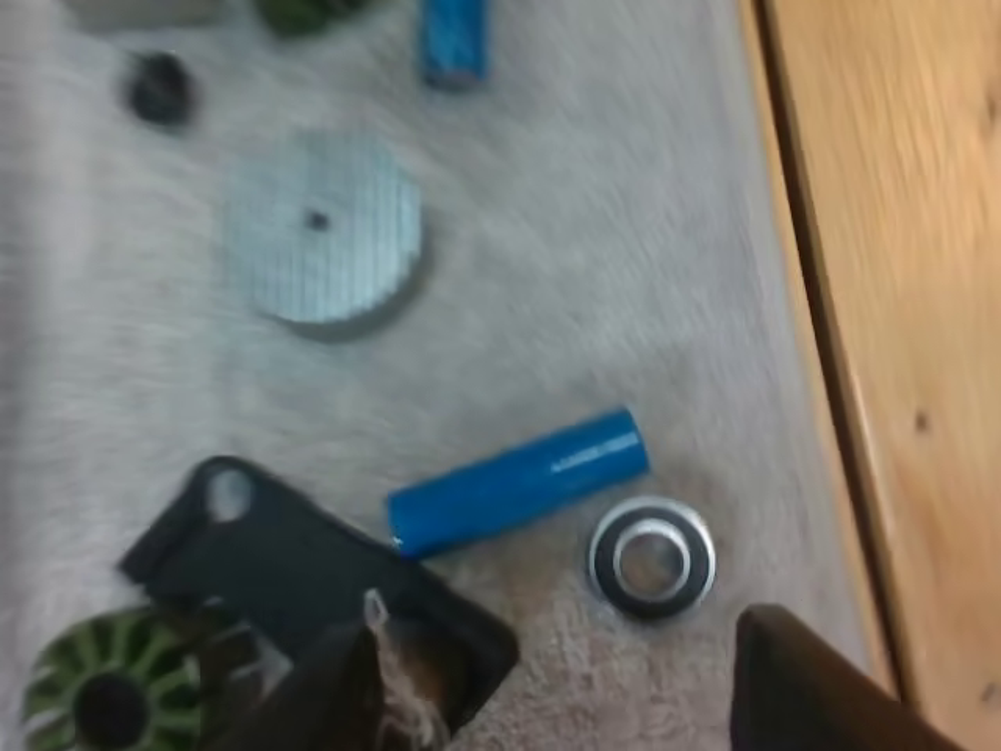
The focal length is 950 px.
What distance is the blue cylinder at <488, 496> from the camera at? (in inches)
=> 9
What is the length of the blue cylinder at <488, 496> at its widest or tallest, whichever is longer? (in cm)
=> 6
